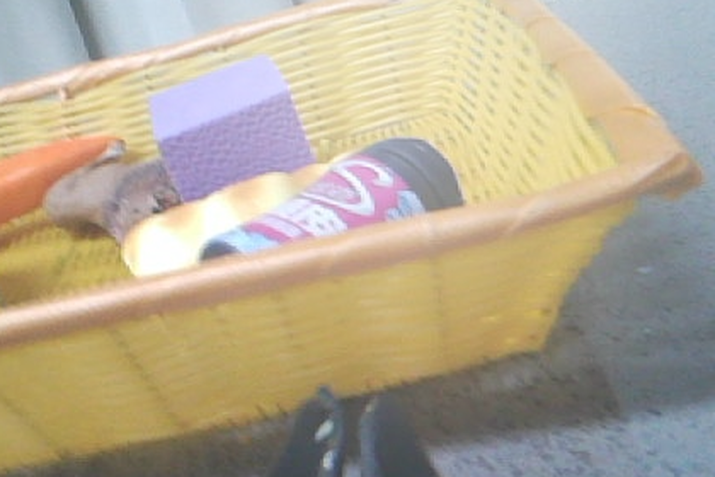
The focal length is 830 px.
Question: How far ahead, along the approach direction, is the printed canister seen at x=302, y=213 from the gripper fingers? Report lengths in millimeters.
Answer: 137mm

